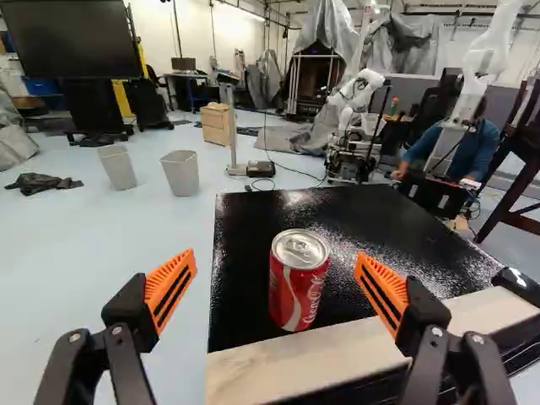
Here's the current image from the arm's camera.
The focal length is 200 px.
Prompt: How far from the spot at pixel column 253, row 321 is the spot at pixel column 195, row 298 in centimetres?
Response: 104 cm or so.

Prompt: How far from the spot at pixel column 51, row 317 is the spot at pixel column 267, row 309 in centimetres?
Response: 139 cm or so.

Prompt: How far from the spot at pixel column 322, row 16 is the spot at pixel column 49, row 136 in centimetres?
Response: 563 cm or so.

Prompt: I'm trying to tell which is farther from the camera, the spot at pixel column 322, row 16 or the spot at pixel column 51, row 317.
Response: The spot at pixel column 322, row 16 is more distant.

Prompt: Can you tell how far the spot at pixel column 267, row 309 is from the camera in centimetres?
Response: The camera is 25 cm from the spot at pixel column 267, row 309.

Prompt: distance from camera to the spot at pixel column 49, row 136 in centimetres?
Response: 347 cm.

